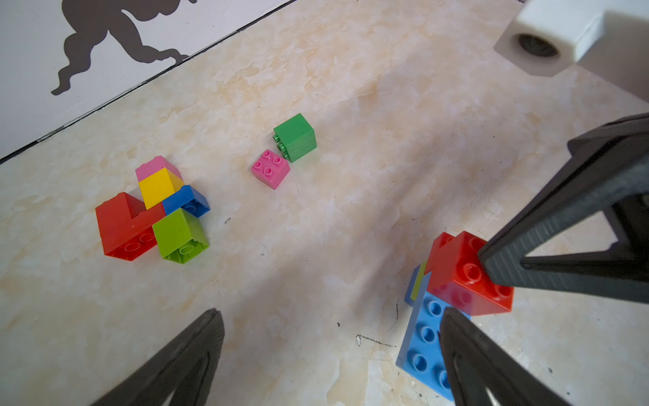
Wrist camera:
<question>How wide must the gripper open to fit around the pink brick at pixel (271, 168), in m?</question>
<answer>0.036 m.</answer>
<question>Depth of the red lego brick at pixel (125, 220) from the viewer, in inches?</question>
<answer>9.2 in.</answer>
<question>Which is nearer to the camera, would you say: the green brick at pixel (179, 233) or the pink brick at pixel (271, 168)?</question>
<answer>The green brick.</answer>
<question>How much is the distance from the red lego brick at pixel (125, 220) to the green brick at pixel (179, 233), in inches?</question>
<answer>2.5 in.</answer>
